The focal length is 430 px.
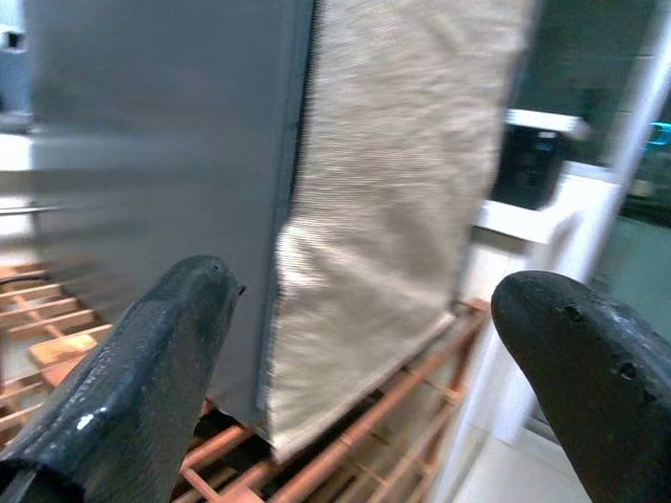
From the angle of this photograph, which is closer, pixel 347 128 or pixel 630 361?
pixel 630 361

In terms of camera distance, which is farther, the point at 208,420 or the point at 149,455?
the point at 208,420

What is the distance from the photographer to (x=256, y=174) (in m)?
0.264

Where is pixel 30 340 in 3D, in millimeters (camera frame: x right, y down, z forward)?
(-312, 94, 427)

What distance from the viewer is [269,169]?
10.06 inches

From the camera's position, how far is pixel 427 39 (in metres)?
0.246

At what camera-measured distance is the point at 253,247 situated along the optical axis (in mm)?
281

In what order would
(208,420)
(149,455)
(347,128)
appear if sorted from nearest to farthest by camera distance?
(149,455)
(347,128)
(208,420)

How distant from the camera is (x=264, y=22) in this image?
235 mm

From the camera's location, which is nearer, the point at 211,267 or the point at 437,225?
the point at 211,267

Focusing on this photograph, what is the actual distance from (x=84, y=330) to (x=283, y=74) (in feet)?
1.186

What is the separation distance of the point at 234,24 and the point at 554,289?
24.4 centimetres

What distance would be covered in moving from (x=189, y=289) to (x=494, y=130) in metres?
0.362

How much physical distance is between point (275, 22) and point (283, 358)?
200 millimetres

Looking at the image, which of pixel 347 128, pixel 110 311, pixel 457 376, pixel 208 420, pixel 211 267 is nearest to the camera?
pixel 211 267

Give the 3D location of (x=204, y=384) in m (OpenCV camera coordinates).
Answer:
(-0.026, 0.027, 0.084)

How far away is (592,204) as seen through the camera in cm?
103.8

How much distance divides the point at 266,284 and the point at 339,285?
50 mm

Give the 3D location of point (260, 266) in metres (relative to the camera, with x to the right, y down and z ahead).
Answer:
(-0.050, 0.013, 0.282)

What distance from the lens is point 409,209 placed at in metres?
0.300

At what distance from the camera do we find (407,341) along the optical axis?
0.391 meters

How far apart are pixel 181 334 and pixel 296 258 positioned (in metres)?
0.182

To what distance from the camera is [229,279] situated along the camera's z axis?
9.6cm
